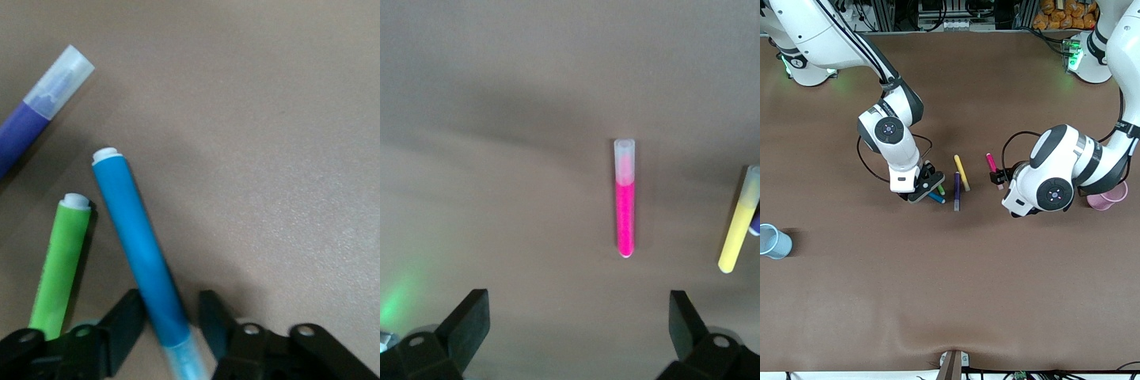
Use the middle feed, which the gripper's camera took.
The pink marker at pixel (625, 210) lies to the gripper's right.
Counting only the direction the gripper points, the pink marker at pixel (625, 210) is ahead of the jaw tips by 10.4 cm.
